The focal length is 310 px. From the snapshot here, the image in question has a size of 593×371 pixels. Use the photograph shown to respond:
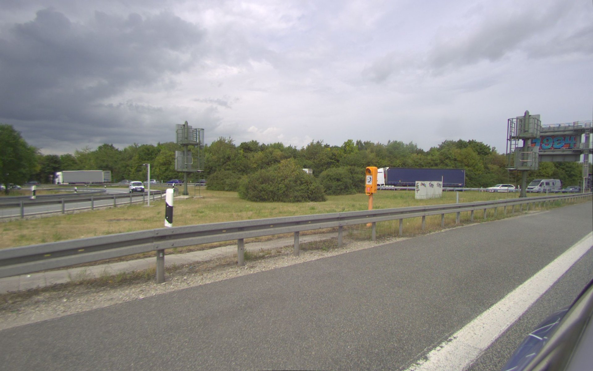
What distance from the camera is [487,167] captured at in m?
64.4

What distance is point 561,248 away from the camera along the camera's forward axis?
6.76 metres

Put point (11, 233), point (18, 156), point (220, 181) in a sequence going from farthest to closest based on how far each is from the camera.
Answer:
point (18, 156), point (220, 181), point (11, 233)

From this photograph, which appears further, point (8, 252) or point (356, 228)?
point (356, 228)

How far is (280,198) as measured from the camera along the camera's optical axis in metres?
24.3

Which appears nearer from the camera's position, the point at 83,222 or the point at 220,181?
the point at 83,222

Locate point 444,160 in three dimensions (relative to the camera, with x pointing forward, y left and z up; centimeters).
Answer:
(6404, -3184, 426)

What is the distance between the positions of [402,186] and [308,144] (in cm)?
2496

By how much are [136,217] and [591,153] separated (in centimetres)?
6356

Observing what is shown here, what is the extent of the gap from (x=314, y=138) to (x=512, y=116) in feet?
160

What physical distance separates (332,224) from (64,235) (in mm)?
7400

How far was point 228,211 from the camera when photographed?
49.2 feet

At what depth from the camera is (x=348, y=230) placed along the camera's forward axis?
30.5 feet

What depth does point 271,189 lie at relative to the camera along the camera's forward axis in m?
23.7

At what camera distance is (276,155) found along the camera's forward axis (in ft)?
233

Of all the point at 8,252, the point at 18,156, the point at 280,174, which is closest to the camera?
the point at 8,252

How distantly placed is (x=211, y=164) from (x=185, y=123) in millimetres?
51357

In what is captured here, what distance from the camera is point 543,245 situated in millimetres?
7191

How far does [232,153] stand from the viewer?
7889 centimetres

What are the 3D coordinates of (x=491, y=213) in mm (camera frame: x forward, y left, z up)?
(13841, -8982, -1369)

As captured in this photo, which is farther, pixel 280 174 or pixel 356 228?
pixel 280 174

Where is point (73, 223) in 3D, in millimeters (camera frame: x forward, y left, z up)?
(10935, 7823, -1442)

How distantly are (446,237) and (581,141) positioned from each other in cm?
5952
